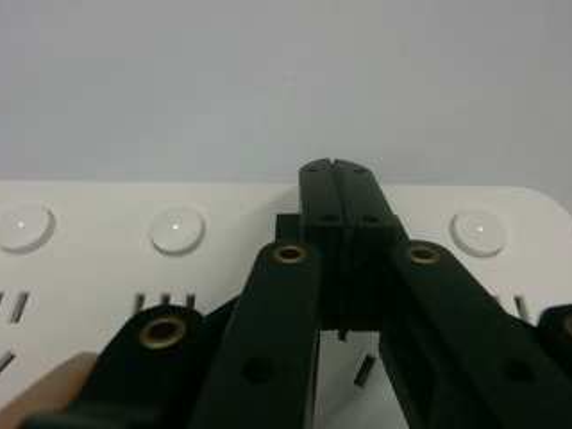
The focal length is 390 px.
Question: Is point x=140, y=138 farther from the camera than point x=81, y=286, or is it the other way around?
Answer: point x=140, y=138

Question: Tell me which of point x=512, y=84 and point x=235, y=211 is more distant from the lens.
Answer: point x=512, y=84

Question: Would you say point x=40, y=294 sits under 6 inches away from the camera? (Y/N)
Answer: Y

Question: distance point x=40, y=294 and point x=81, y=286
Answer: 0.4 inches

